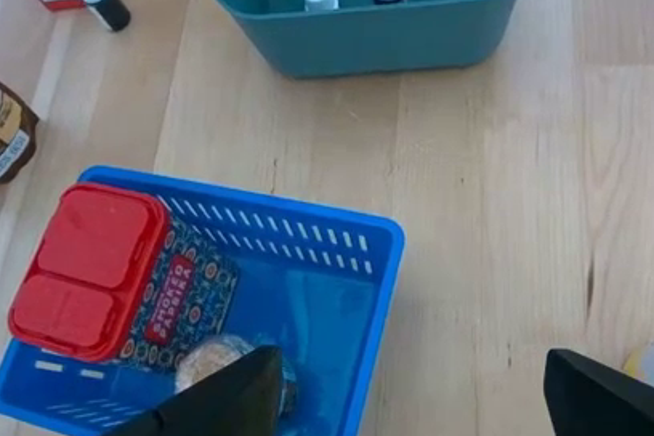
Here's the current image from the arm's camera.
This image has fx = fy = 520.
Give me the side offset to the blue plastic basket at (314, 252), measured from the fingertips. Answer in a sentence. To be in line with the blue plastic basket at (314, 252), the fingertips should slide 34 mm to the left.
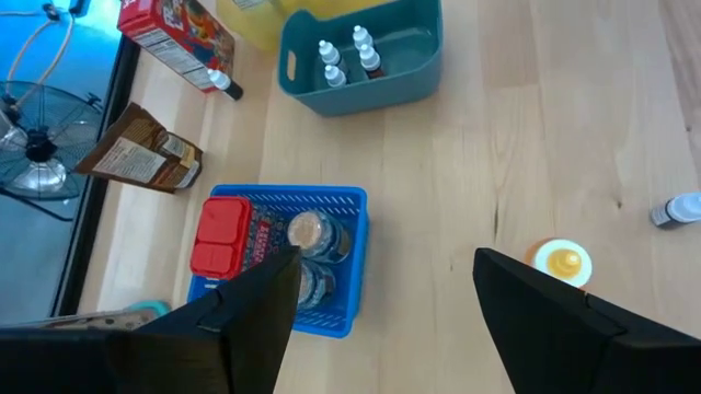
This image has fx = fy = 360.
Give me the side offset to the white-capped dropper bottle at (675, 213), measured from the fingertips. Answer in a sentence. To be in line with the white-capped dropper bottle at (675, 213), the fingertips should slide 198 mm to the right.
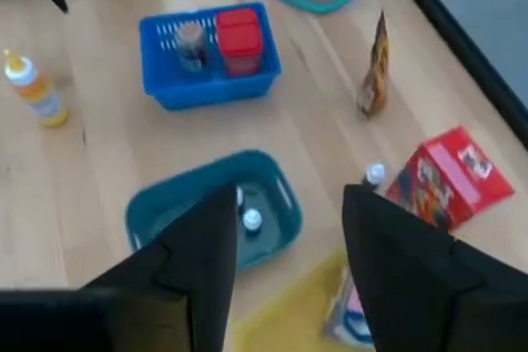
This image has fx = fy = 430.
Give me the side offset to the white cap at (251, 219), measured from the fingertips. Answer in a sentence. To be in line with the white cap at (251, 219), the fingertips should slide 14 mm to the left.
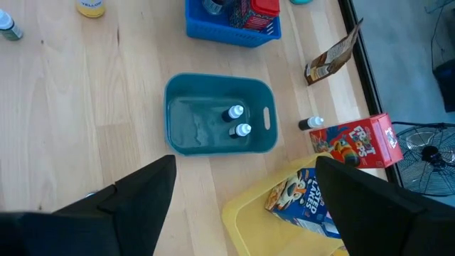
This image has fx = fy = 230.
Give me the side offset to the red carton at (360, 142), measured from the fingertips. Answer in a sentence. To be in line with the red carton at (360, 142), the fingertips should slide 186 mm to the right.
